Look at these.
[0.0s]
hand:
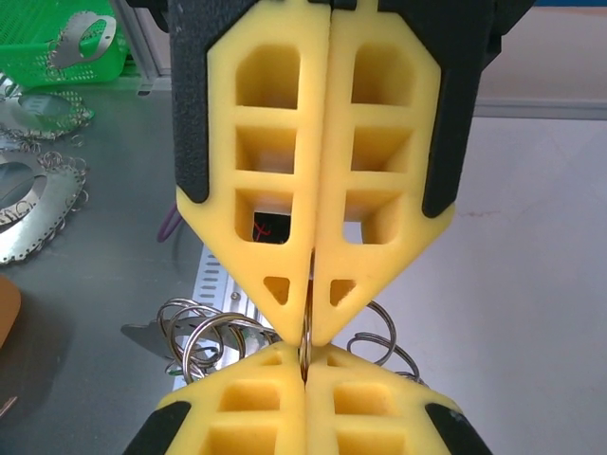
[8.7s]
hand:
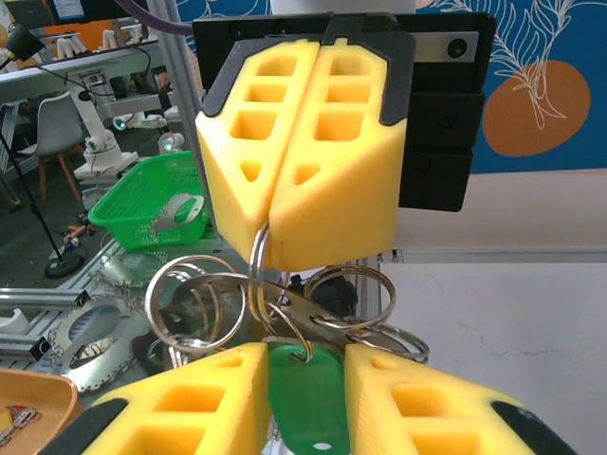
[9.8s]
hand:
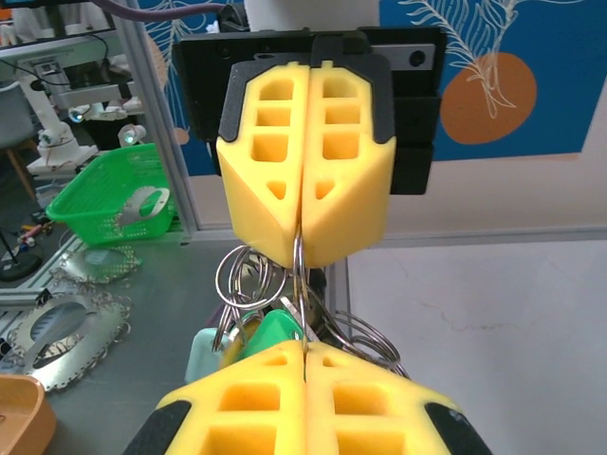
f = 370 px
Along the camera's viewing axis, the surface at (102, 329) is 60 cm out.
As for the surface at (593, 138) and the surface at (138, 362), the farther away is the surface at (593, 138).
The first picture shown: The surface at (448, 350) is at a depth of 42 cm.
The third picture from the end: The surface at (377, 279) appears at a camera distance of 7 cm.
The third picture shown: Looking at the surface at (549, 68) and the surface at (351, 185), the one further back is the surface at (549, 68).
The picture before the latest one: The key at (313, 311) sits 9 cm from the camera.
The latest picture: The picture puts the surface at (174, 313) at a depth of 63 cm.
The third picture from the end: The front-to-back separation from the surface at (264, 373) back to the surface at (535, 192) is 46 cm.
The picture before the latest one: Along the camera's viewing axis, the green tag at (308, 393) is 9 cm out.
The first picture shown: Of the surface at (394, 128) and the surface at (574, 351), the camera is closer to the surface at (394, 128).
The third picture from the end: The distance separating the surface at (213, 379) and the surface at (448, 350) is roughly 41 cm.
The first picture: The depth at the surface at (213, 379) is 7 cm.
